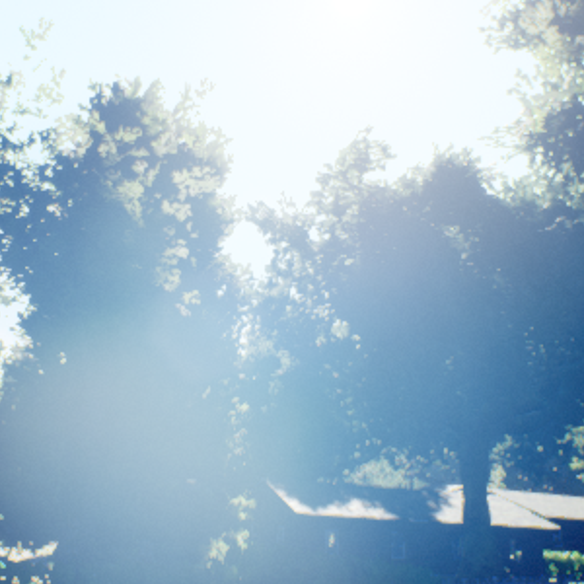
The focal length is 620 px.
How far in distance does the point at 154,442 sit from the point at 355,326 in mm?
20597

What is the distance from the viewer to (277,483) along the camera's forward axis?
152 ft

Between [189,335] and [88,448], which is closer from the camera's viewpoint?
[88,448]

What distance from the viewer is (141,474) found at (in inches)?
1010

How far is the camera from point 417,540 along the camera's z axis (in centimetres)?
4541

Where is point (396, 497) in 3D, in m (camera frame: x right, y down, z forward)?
(7.59, 15.31, 48.70)

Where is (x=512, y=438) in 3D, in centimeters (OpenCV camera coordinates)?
(1485, 991, 4467)

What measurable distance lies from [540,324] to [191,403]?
20.4 meters

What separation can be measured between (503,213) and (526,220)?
133 cm

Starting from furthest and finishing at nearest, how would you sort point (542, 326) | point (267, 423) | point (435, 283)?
point (267, 423) > point (435, 283) > point (542, 326)

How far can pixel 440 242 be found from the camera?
3877 cm

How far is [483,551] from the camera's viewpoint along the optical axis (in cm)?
3973

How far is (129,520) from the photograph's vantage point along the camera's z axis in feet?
82.9

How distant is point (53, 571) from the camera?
18.3m

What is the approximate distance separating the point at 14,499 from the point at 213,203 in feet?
53.9

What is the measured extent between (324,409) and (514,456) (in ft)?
45.7

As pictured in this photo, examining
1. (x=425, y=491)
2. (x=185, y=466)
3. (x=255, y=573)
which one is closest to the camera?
(x=255, y=573)

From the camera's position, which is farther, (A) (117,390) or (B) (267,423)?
(B) (267,423)

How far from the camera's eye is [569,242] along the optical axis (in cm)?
3139

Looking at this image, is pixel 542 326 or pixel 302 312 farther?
pixel 302 312

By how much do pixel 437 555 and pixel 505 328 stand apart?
18852 millimetres

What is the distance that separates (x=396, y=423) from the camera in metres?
40.2

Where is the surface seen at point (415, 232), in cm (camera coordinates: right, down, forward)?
(733, -366, 3829)
